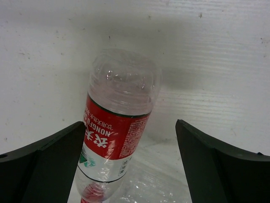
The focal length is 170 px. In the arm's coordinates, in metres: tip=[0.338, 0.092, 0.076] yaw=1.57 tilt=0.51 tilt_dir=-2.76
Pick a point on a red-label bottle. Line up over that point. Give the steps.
Red-label bottle: pixel (116, 122)
Going straight down, the gripper lands at: (130, 124)
Gap right in the picture: about -0.008 m
Gap up in the picture: about 0.007 m
Picture right, in the arm's axes = (cos(yaw), sin(yaw)) = (cos(1.57), sin(1.57)) = (0.001, 1.000)
Picture up, in the arm's axes = (-sin(yaw), cos(yaw)) = (-1.000, 0.001)
Move = gap right * picture right + gap up * picture up = -0.008 * (0.001, 1.000) + 0.007 * (-1.000, 0.001) = (-0.007, -0.008) m
New position = tip + move = (0.338, 0.092) + (-0.007, -0.008) = (0.331, 0.084) m
Distance to move = sqrt((-0.007)^2 + (-0.008)^2) = 0.011 m
Lined up before the move (within 0.02 m)? 0.011 < 0.02, so yes
